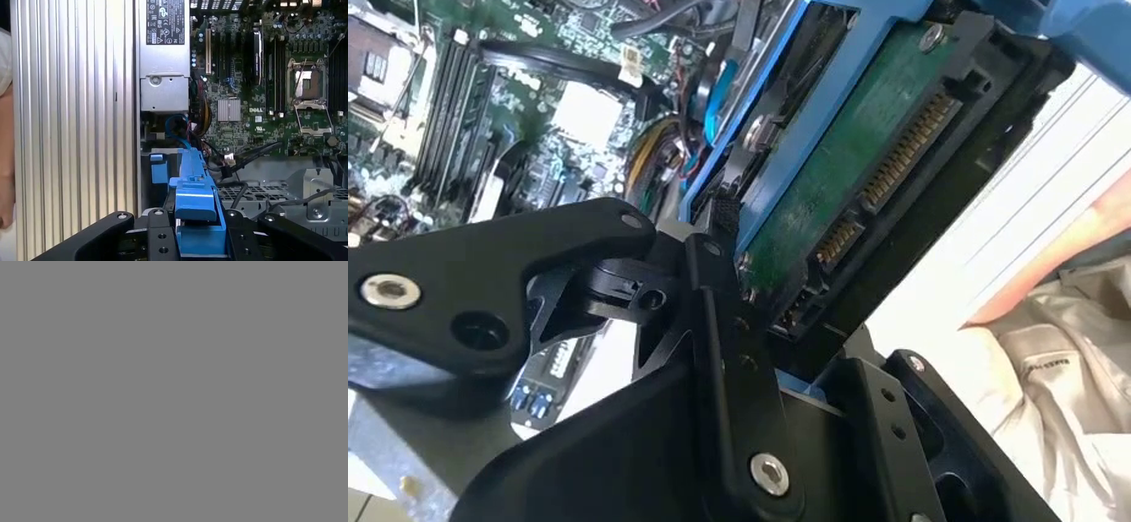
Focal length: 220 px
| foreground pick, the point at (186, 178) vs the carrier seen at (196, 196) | The carrier seen at (196, 196). |
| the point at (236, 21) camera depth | 41.2 centimeters. |
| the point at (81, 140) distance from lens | 44.8 centimeters. |
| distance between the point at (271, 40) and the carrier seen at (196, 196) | 38.8 centimeters. |
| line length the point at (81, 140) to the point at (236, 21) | 39.2 centimeters. |
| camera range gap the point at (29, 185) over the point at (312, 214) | 10.5 centimeters. |
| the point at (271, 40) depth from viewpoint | 39.5 centimeters. |
